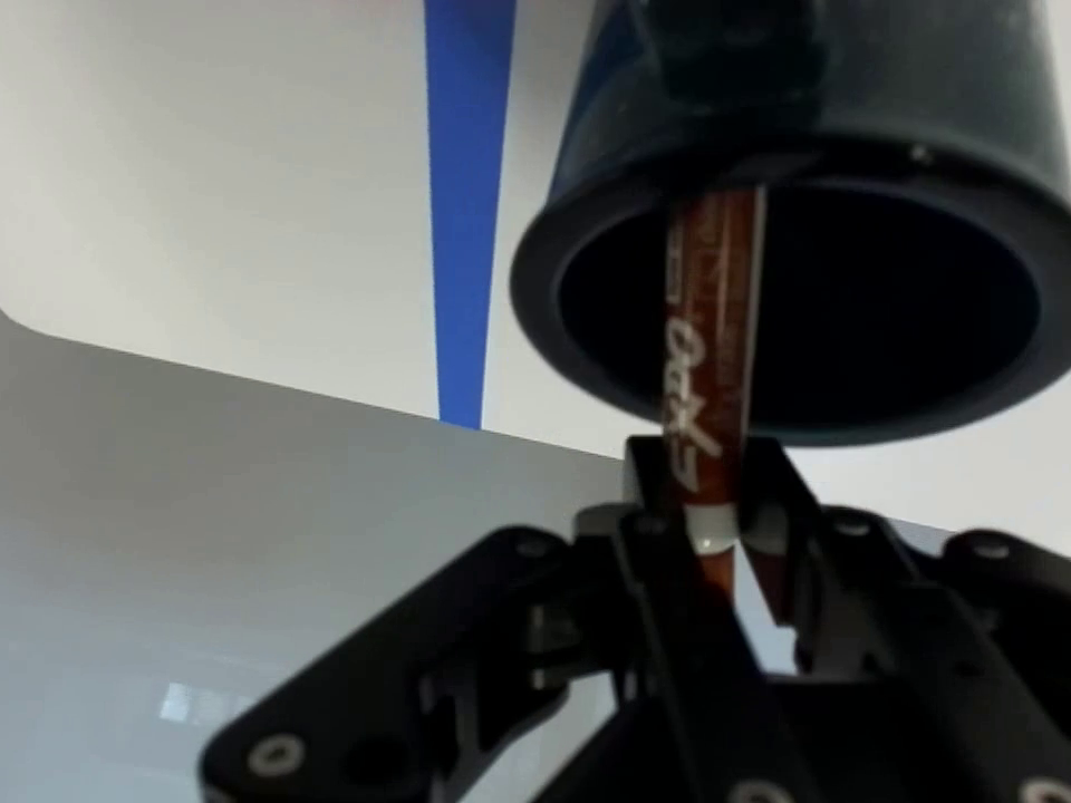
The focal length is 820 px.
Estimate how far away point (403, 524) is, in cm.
102.5
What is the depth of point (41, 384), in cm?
110.7
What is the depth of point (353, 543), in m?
1.005
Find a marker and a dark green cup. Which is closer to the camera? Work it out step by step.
Marker: pixel (714, 346), depth ≈ 14.9 cm
Dark green cup: pixel (946, 89), depth ≈ 12.5 cm
Compare the depths: 12.5 < 14.9
Closer: dark green cup
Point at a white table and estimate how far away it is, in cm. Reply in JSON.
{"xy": [165, 223], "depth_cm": 32.5}
